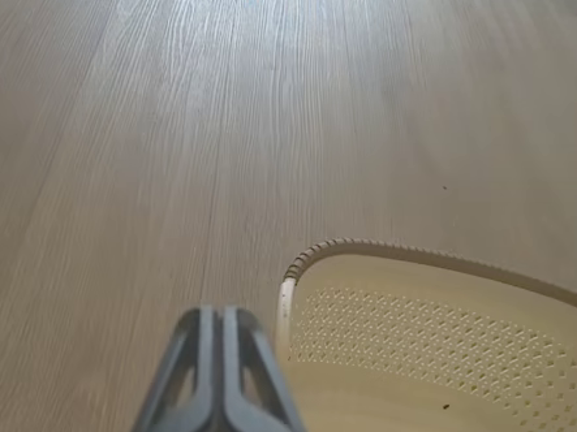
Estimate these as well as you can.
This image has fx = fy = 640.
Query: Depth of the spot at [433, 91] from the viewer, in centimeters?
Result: 100.1 cm.
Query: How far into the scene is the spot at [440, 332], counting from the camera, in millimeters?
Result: 568 mm.
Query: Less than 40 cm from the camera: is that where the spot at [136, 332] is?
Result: Nope.
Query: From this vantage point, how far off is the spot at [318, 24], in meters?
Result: 1.057 m.
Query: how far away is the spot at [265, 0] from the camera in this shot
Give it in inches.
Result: 41.8 in.
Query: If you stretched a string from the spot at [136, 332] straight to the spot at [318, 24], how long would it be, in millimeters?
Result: 667 mm.
